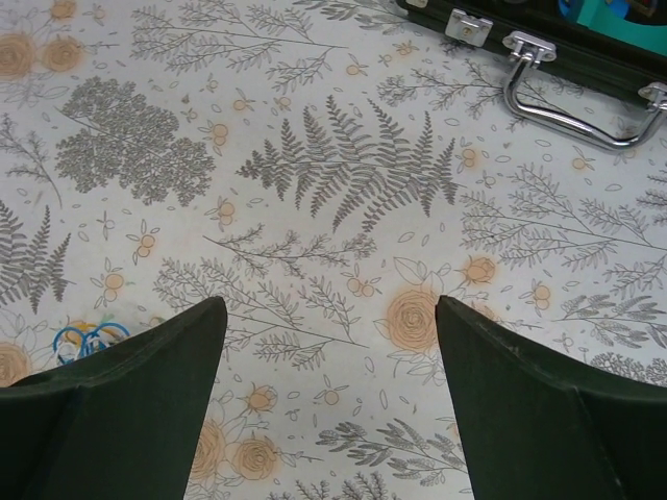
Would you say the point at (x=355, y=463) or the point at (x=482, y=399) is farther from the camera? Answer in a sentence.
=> That's the point at (x=355, y=463).
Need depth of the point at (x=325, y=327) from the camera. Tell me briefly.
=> Close to 11.0 in.
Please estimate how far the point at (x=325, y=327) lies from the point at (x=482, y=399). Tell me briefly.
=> Close to 7.2 in.
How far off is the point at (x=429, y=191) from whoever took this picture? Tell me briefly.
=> 11.4 in, roughly.
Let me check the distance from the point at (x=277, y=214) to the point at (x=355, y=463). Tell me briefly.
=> Estimated: 6.9 in.
